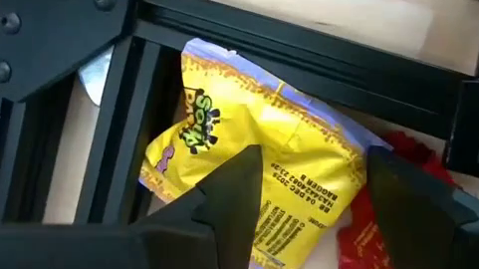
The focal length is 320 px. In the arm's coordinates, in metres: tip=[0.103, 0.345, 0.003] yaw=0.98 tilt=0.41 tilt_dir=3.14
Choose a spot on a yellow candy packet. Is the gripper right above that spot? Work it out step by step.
Yellow candy packet: pixel (283, 142)
Going straight down, the gripper lands at: (318, 162)
Offset right in the picture ≈ -0.010 m
Offset up in the picture ≈ 0.008 m
Picture right, in the arm's axes = (cos(yaw), sin(yaw)) = (cos(0.98), sin(0.98)) = (0.557, 0.830)
Picture up, in the arm's axes = (-sin(yaw), cos(yaw)) = (-0.830, 0.557)
Move = offset right * picture right + offset up * picture up = -0.010 * (0.557, 0.830) + 0.008 * (-0.830, 0.557) = (-0.012, -0.004) m
Target = tip + move = (0.103, 0.345) + (-0.012, -0.004) = (0.091, 0.341) m
Length of the move = sqrt((-0.012)^2 + (-0.004)^2) = 0.013 m
Lined up (within 0.02 m)? 0.013 < 0.02, so yes
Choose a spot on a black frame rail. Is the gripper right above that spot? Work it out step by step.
Black frame rail: pixel (297, 43)
Going straight down, the gripper lands at: (318, 162)
Offset right in the picture ≈ -0.005 m
Offset up in the picture ≈ 0.039 m
Picture right, in the arm's axes = (cos(yaw), sin(yaw)) = (cos(0.98), sin(0.98)) = (0.557, 0.830)
Picture up, in the arm's axes = (-sin(yaw), cos(yaw)) = (-0.830, 0.557)
Move = offset right * picture right + offset up * picture up = -0.005 * (0.557, 0.830) + 0.039 * (-0.830, 0.557) = (-0.035, 0.018) m
Target = tip + move = (0.103, 0.345) + (-0.035, 0.018) = (0.068, 0.363) m
Length of the move = sqrt((-0.035)^2 + 0.018^2) = 0.039 m
Lined up (within 0.02 m)? 0.039 >= 0.02, so no
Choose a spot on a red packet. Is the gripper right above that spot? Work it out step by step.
Red packet: pixel (367, 233)
Going straight down, the gripper lands at: (318, 162)
Offset right in the picture ≈ 0.016 m
Offset up in the picture ≈ -0.024 m
Picture right, in the arm's axes = (cos(yaw), sin(yaw)) = (cos(0.98), sin(0.98)) = (0.557, 0.830)
Picture up, in the arm's axes = (-sin(yaw), cos(yaw)) = (-0.830, 0.557)
Move = offset right * picture right + offset up * picture up = 0.016 * (0.557, 0.830) + (-0.024) * (-0.830, 0.557) = (0.029, 0.000) m
Target = tip + move = (0.103, 0.345) + (0.029, 0.000) = (0.132, 0.345) m
Length of the move = sqrt(0.029^2 + 0.000^2) = 0.029 m
Lined up (within 0.02 m)? 0.029 >= 0.02, so no
